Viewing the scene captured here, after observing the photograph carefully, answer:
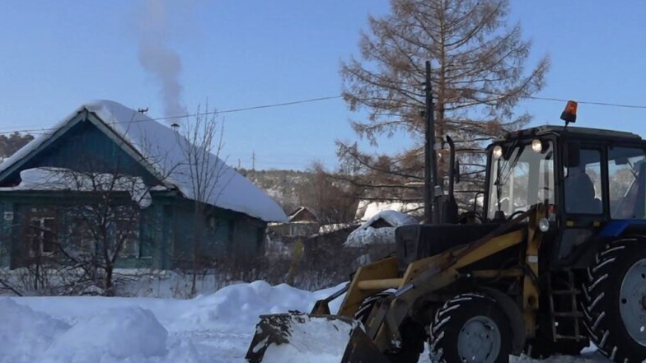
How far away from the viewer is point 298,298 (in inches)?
581

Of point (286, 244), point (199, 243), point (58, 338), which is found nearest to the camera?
point (58, 338)

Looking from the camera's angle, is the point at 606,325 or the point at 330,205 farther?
the point at 330,205

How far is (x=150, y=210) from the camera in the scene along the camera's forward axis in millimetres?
24410

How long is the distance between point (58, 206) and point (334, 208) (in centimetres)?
1287

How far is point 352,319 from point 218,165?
2146 centimetres

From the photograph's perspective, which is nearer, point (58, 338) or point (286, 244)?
point (58, 338)

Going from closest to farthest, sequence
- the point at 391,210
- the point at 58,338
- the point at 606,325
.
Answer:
the point at 58,338 → the point at 606,325 → the point at 391,210

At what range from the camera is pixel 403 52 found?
29450mm

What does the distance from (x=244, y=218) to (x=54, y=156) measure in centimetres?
665

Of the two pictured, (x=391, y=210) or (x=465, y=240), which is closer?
(x=465, y=240)

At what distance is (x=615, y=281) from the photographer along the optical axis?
761 cm

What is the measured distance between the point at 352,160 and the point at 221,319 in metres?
17.9

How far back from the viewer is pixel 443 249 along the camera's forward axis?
753 cm

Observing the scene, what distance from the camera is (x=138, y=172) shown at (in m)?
24.1

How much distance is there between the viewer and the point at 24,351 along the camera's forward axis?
616cm

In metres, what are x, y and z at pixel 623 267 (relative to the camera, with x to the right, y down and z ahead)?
(2.87, 0.81, 7.72)

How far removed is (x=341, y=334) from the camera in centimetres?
701

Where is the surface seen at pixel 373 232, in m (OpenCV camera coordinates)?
(1.94, 1.94, 31.70)

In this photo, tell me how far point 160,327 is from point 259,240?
2467 cm

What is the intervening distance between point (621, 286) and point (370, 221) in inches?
1131

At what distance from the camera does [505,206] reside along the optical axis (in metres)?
8.48

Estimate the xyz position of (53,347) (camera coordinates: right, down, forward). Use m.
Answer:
(-1.90, 1.19, 6.09)
